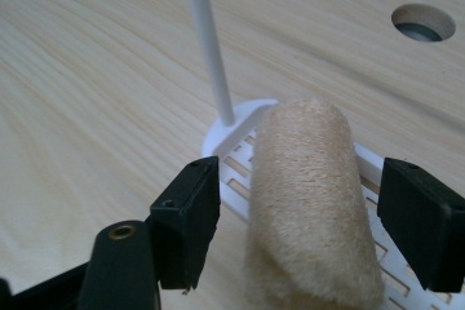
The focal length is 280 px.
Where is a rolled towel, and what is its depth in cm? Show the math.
Location: (309, 207)
Edges: (251, 204), (363, 204)
Span in the image = 363 − 251 = 112 px
Physical span ≈ 4.2 cm
Depth = focal length × physical span / span in the image = 280 × 4.2 / 112 = 10.5 cm
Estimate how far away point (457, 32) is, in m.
0.221
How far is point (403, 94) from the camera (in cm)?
18.9
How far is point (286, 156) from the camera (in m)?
0.108
